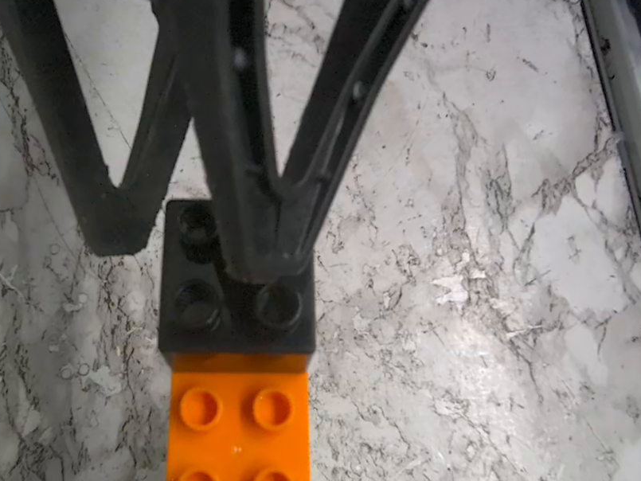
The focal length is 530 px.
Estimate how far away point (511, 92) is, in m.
0.288
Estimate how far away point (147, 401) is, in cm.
23.7
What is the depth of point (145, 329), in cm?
24.6
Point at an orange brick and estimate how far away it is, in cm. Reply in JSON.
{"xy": [238, 443], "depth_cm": 10.4}
